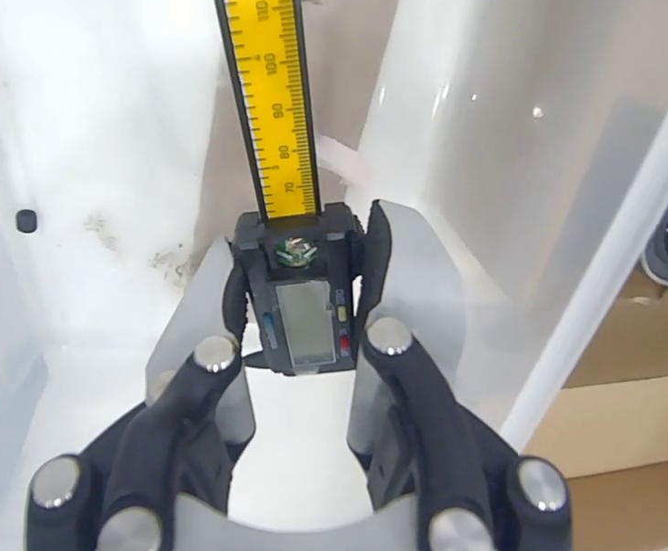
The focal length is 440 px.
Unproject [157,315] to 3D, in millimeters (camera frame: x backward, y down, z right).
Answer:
(-207, 20, -85)

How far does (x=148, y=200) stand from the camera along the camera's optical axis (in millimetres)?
172

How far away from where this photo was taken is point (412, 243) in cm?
10.4

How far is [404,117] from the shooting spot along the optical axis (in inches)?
6.70

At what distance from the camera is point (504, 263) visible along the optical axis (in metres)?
0.146

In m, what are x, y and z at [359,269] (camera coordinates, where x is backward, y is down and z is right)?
(-0.123, -0.002, 0.007)

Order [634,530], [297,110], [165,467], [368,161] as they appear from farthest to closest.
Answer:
1. [634,530]
2. [368,161]
3. [297,110]
4. [165,467]

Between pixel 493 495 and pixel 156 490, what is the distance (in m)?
0.054

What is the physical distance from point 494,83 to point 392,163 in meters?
0.049

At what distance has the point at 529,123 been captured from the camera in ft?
0.432

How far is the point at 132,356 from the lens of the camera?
21.9 centimetres

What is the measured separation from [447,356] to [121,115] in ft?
0.455

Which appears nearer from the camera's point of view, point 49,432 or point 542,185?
point 542,185

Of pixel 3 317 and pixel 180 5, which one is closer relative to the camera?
pixel 180 5

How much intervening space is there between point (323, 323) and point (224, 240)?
1.48 inches

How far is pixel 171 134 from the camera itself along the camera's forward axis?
15.8 cm

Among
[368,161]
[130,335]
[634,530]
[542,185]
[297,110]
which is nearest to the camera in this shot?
[297,110]

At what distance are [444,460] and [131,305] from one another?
17.3cm

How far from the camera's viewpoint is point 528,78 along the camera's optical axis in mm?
131

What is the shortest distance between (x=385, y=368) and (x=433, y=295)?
2.3cm

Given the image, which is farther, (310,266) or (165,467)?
(310,266)

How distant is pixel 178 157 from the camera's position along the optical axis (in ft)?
0.537

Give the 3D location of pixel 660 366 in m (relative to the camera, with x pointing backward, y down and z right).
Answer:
(-0.200, 0.041, 0.146)
